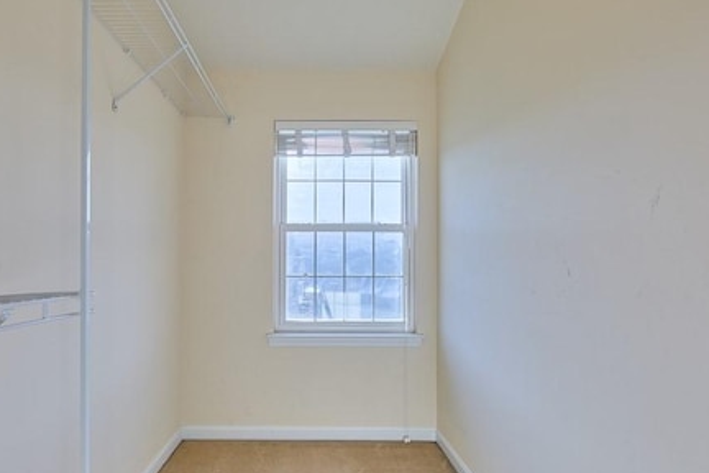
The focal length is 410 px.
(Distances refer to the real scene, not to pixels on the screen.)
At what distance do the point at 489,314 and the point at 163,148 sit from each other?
6.67 ft

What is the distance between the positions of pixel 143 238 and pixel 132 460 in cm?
113

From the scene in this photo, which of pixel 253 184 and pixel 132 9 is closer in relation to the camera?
pixel 132 9

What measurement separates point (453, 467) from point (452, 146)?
192cm

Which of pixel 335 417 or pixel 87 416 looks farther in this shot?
pixel 335 417

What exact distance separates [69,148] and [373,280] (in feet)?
6.54

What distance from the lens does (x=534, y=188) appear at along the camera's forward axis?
164 cm

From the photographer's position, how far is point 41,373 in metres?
1.23

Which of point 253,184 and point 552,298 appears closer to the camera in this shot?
point 552,298

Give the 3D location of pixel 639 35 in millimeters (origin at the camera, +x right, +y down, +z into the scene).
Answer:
(686, -478, 1143)

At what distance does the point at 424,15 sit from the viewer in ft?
8.32

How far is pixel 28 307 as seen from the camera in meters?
1.20

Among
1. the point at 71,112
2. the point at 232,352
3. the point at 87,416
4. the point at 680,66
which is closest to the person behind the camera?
the point at 680,66

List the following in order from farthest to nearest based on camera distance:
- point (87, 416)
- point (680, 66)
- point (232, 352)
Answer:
point (232, 352), point (87, 416), point (680, 66)

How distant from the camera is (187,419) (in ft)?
8.64

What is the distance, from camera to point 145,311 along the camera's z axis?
2.12 m

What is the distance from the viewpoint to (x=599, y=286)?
4.04 feet

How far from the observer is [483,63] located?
218 centimetres

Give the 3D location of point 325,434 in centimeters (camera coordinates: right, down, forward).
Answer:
(-21, 137, 269)

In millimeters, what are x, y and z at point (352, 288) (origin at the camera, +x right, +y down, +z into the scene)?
(-34, 388, 2928)

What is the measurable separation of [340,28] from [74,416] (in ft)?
7.92

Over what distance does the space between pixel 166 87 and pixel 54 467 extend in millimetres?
1997

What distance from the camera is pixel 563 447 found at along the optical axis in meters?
1.34
